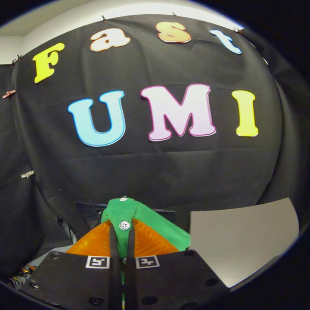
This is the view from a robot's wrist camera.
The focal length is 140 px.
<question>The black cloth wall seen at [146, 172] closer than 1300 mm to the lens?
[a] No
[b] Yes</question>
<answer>b</answer>
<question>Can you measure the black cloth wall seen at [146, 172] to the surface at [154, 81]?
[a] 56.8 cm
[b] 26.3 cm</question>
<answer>a</answer>
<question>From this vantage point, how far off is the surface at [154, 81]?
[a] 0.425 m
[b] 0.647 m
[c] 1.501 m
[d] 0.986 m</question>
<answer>b</answer>
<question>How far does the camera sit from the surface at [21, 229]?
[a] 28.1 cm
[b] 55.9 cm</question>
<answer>b</answer>
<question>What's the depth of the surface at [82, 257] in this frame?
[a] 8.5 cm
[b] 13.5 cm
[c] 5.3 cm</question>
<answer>c</answer>
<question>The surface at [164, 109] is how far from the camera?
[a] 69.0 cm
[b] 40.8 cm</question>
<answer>a</answer>
